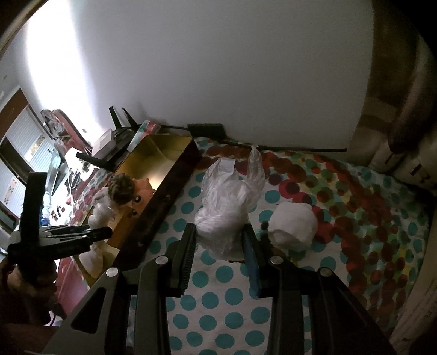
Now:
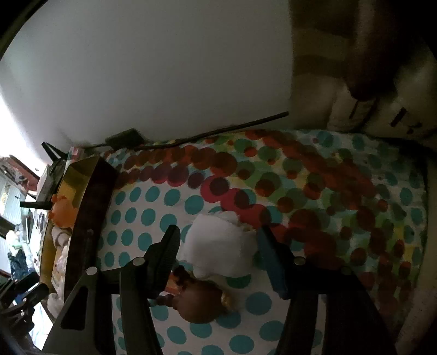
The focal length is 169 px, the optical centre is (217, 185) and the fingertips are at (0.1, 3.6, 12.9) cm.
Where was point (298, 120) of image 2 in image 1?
[350, 156]
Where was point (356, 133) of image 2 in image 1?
[387, 175]
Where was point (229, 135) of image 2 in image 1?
[302, 153]
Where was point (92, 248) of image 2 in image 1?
[163, 212]
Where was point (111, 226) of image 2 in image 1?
[188, 198]
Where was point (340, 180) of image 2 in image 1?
[370, 204]
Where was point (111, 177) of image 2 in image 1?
[195, 159]
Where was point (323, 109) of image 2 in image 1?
[369, 153]
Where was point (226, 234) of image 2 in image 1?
[306, 215]
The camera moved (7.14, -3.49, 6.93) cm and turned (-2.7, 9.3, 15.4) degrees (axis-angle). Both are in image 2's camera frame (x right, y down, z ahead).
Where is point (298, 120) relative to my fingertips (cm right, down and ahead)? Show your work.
Match in image 1: (350, 156)
Lens distortion: too large to triangulate
Depth by eye ≈ 18.6 cm
Right of the camera ≈ 10.3 cm
Down from the camera ≈ -8.3 cm
Offset = (right, down, depth) - fingertips = (10.3, -8.3, 18.6) - (0.1, 3.6, 12.9) = (10.2, -11.9, 5.7) cm
Between the fingers? no
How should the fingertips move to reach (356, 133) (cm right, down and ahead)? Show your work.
Match in image 1: (387, 175)
Lens distortion: too large to triangulate
Depth by eye ≈ 16.6 cm
Right of the camera ≈ 19.1 cm
Down from the camera ≈ -7.2 cm
Offset = (right, down, depth) - fingertips = (19.1, -7.2, 16.6) - (0.1, 3.6, 12.9) = (19.0, -10.8, 3.7) cm
Between the fingers? no
